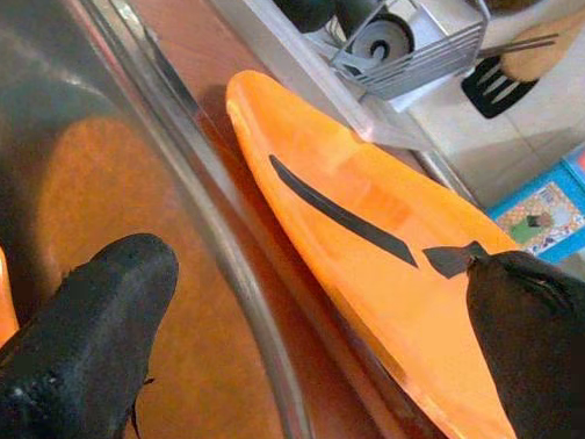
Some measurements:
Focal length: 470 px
Prompt: How far away from the viewer does the surface at (274, 238) sit? Measure in centimetres. Just the number.
Response: 15.2

Prompt: Give the 3D distance separating the surface at (230, 285) and the surface at (571, 323). Measure in centimetres. Just the number.
Response: 8.5

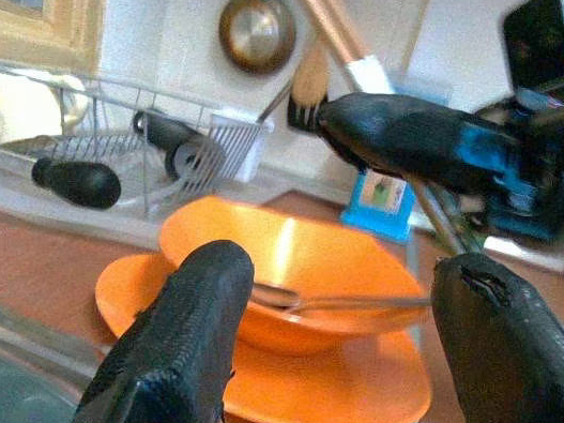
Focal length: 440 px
Prompt: How far away from the viewer does the surface at (562, 227) sit? Measure in centimetres. Just the number.
Response: 16.8

Prompt: Give the 3D distance separating the surface at (330, 211) and the surface at (552, 368). Measure in centimetres. Just the number.
Response: 68.6

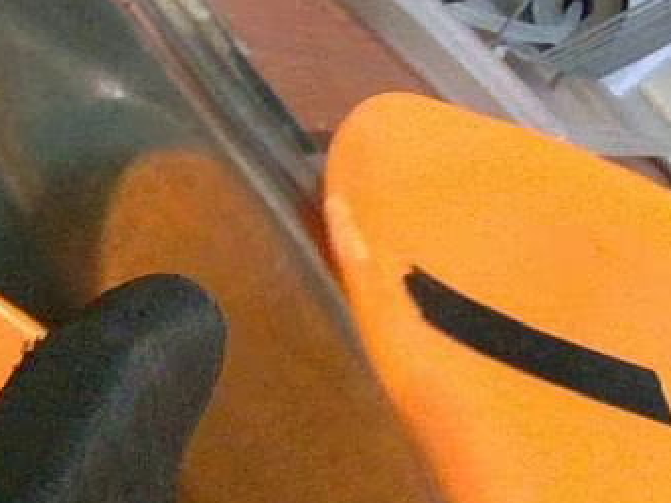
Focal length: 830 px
Prompt: How far away from the viewer does the surface at (181, 159) sit? Measure in centimetres. Just the number.
Response: 20.1

Prompt: Give the 3D distance separating the surface at (414, 410) and the surface at (181, 159). Measure in centimetres. Just the number.
Response: 8.4

